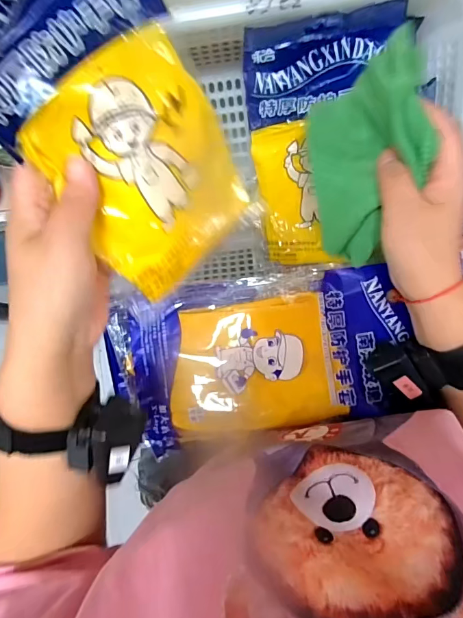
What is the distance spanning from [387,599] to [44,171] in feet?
0.913

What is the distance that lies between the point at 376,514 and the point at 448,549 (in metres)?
0.035

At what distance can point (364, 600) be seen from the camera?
180mm

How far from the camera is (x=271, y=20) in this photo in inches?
12.72

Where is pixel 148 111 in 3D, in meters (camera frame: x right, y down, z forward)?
(-0.049, -0.117, 0.236)

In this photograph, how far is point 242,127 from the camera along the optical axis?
1.265 ft

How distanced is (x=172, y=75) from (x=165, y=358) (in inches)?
9.23

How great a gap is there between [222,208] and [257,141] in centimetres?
13.4

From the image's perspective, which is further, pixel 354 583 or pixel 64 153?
pixel 64 153

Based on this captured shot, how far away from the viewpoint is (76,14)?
0.206 metres

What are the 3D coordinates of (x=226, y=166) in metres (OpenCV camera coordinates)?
(-0.004, -0.106, 0.296)

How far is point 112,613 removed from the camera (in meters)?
0.188

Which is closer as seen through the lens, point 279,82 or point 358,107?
point 358,107

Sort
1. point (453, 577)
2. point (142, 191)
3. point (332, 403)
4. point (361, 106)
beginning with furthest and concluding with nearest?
point (332, 403), point (361, 106), point (142, 191), point (453, 577)

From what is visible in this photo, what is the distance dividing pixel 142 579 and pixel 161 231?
0.659 feet

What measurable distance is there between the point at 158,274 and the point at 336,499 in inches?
7.15

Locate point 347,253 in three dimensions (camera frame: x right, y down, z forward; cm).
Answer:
(10.1, -4.8, 34.7)

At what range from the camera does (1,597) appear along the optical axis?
249mm

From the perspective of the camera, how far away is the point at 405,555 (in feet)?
0.641

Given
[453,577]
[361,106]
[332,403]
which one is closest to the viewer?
[453,577]

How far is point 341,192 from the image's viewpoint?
0.319 meters

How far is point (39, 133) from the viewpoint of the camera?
0.706 feet

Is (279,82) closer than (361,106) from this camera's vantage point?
No
